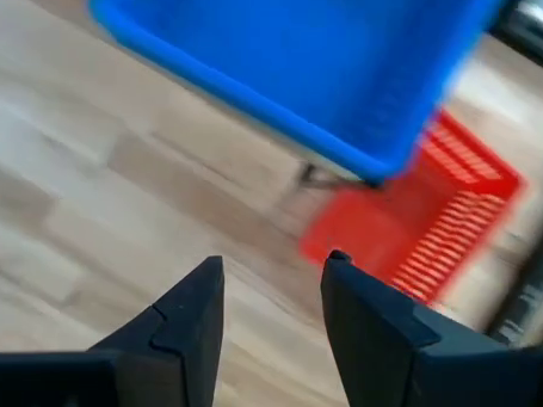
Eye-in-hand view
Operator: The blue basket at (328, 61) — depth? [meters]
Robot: 0.186
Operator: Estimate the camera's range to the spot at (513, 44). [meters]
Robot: 0.366
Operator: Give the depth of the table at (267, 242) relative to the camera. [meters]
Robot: 0.351
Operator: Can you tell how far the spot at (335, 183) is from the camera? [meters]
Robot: 0.357
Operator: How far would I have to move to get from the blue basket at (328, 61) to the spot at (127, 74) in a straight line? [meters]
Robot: 0.212
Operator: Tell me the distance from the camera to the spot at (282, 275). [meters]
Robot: 0.355
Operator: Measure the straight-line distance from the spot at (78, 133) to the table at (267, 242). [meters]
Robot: 0.194
